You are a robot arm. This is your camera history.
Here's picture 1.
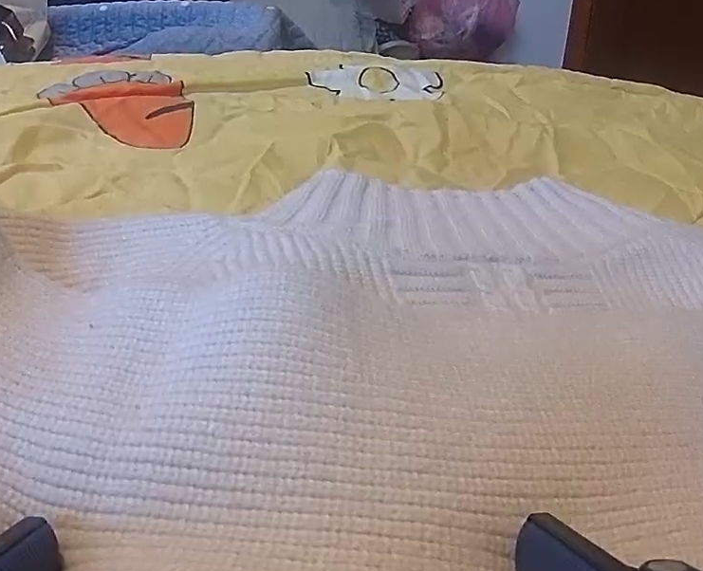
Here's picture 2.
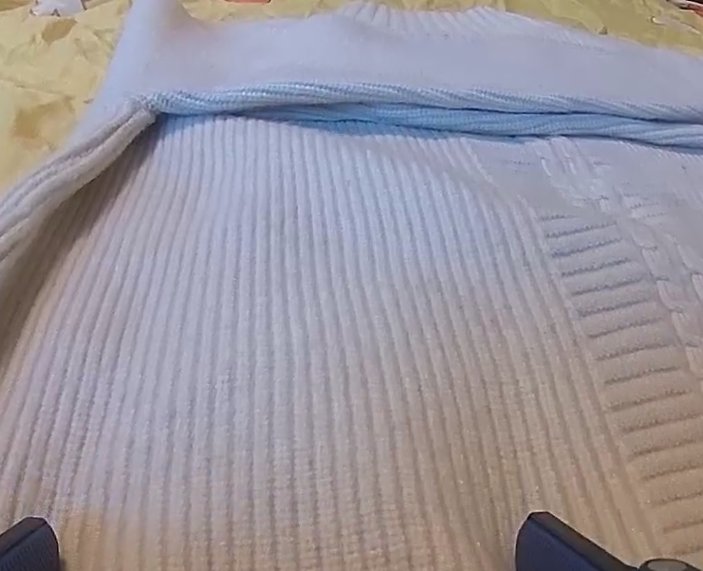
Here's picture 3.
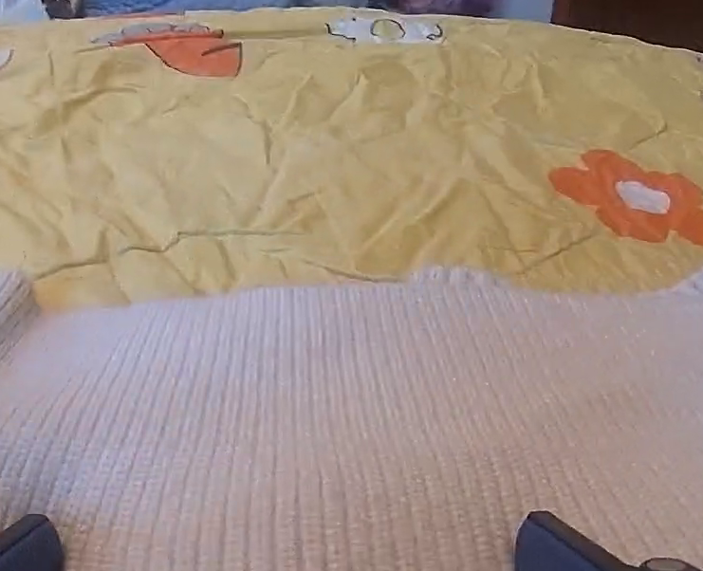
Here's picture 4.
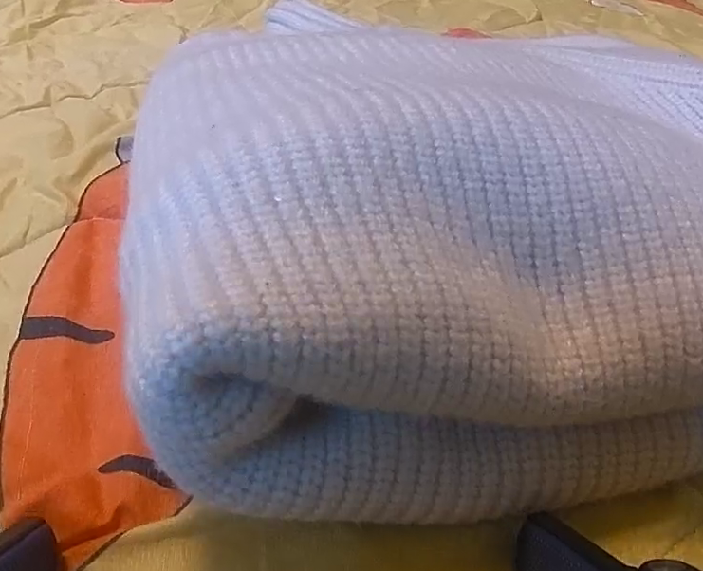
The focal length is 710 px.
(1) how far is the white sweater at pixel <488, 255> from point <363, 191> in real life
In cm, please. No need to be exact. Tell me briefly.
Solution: About 3 centimeters.
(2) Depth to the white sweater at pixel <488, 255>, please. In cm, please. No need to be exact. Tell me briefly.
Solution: About 14 centimeters from the camera.
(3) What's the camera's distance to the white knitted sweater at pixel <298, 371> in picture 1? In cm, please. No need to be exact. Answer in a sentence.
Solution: The camera is 18 centimeters from the white knitted sweater at pixel <298, 371> in picture 1.
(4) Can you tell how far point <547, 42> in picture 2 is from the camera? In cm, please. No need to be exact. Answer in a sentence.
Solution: It's 43 centimeters away.
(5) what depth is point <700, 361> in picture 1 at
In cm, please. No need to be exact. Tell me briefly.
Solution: Estimated at 21 centimeters.
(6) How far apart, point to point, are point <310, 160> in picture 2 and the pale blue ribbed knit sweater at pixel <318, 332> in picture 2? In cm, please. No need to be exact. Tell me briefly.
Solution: About 10 centimeters, straight-line.
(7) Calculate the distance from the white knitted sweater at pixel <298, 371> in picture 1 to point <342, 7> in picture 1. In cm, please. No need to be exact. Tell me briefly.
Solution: Somewhere around 161 centimeters.
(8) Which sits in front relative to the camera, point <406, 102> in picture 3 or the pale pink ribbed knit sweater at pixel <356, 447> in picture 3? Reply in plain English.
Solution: Looks like the pale pink ribbed knit sweater at pixel <356, 447> in picture 3.
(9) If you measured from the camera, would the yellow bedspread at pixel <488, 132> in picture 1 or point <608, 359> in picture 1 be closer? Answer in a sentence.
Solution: Point <608, 359> in picture 1 is nearer.
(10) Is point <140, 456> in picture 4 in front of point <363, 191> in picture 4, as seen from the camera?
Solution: no
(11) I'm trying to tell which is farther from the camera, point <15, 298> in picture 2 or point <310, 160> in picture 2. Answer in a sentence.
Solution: The farther one is point <310, 160> in picture 2.
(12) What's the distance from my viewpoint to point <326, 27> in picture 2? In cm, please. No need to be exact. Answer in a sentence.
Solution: Point <326, 27> in picture 2 sits about 41 centimeters away.
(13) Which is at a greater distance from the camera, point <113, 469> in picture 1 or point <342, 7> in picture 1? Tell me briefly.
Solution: Point <342, 7> in picture 1.
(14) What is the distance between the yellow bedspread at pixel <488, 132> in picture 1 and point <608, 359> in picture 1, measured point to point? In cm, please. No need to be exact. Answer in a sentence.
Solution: I get 24 centimeters.
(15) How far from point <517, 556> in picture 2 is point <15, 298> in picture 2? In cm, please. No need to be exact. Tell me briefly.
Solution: About 16 centimeters, straight-line.
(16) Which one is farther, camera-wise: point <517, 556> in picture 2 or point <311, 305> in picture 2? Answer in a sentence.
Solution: Point <311, 305> in picture 2 is farther.
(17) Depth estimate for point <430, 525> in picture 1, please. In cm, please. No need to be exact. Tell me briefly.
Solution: 14 centimeters or so.
